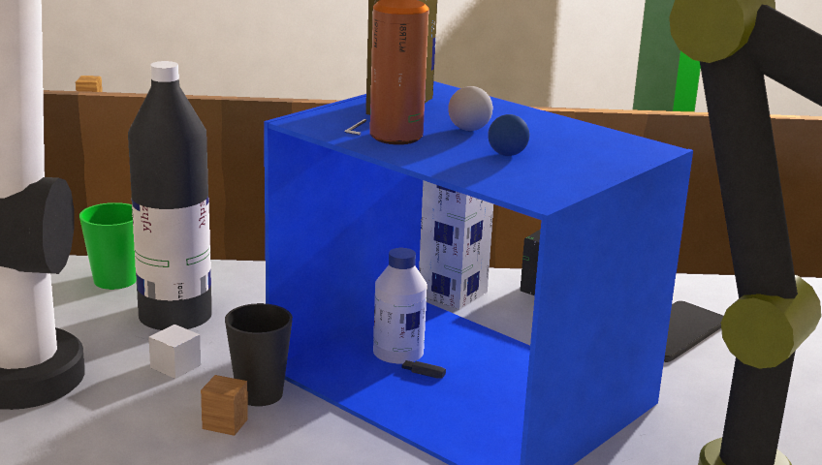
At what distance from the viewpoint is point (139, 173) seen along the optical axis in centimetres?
132.0

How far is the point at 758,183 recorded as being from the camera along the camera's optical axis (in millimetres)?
1010

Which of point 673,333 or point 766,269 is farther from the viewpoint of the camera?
point 673,333

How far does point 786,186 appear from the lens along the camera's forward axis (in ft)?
6.307

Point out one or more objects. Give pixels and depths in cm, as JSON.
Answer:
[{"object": "block", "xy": [174, 351], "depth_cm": 127.2}, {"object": "bottle", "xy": [399, 309], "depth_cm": 129.7}]

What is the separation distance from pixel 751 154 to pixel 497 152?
0.785 ft

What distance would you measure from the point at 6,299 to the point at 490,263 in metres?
0.950

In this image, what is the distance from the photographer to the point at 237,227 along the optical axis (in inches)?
76.32

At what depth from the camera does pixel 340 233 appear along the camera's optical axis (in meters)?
1.331

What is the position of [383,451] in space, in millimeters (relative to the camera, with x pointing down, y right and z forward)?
(219, -28, 1169)

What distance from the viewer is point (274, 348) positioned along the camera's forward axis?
1.210m

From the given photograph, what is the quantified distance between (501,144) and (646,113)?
825mm

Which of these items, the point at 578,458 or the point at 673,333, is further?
the point at 673,333

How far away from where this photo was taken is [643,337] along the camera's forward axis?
1.200 metres

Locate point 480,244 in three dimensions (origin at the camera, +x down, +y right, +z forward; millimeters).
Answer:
(15, 87, 1468)

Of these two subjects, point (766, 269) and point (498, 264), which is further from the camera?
point (498, 264)

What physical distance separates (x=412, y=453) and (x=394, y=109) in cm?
34.1

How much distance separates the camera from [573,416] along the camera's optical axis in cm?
113.0
